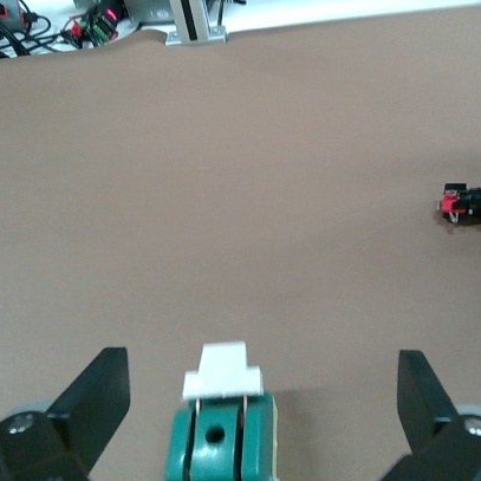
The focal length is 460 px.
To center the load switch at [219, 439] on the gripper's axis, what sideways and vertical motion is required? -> 22 mm to the left and 47 mm down
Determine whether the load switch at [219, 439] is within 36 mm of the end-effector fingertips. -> no
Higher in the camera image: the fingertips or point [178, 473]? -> the fingertips
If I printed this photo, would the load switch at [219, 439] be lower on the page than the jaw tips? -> yes
